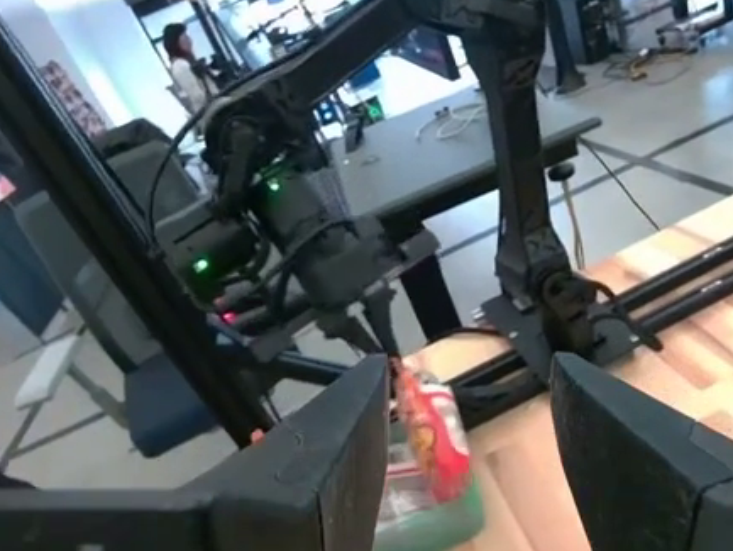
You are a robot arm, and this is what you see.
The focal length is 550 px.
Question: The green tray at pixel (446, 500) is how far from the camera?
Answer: It's about 19.6 inches away.

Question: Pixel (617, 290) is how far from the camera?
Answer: It's about 27.9 inches away.

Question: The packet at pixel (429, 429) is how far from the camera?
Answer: It's about 19.2 inches away.

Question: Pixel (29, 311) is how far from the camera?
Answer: It's about 160.0 inches away.

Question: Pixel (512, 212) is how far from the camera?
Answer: It's about 22.3 inches away.

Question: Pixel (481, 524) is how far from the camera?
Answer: It's about 20.1 inches away.

